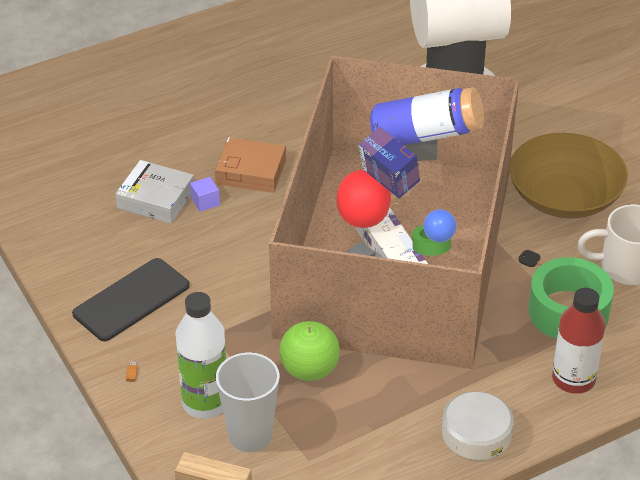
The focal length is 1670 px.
**Question:** How much more distant from the viewpoint is the bowl at x=568, y=174 than point x=577, y=363? Report lengths in metres.
**Answer:** 0.33 m.

**Question:** How far away from the viewer does point x=310, y=224 sit? Report lengths in metres.
**Answer:** 2.29 m.

**Question:** The mug at x=618, y=245 and the key at x=530, y=258: distance? Report lengths in metres.
**Answer:** 0.13 m.

**Question:** Give me the range from the camera to the mug at x=618, y=245. Report lengths in metres.
**Answer:** 2.18 m.

**Question:** Identify the one closer to the camera: point x=605, y=312 or point x=310, y=89.
**Answer:** Point x=605, y=312.

